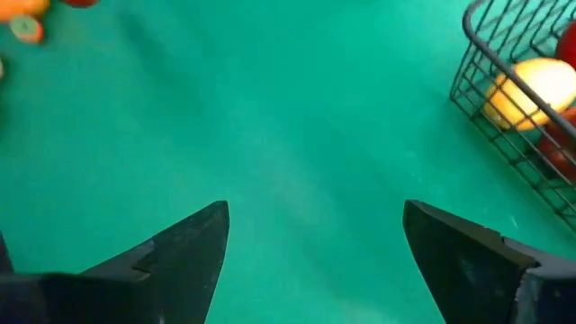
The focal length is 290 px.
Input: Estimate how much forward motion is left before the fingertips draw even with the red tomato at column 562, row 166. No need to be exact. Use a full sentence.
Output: For the fingertips to be even with the red tomato at column 562, row 166, the arm must advance 14 cm.
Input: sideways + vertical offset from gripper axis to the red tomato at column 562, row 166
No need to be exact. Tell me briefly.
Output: Go 22 cm right and 4 cm down.
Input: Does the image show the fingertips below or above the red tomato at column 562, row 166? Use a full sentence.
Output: In the image, the fingertips are below the red tomato at column 562, row 166.
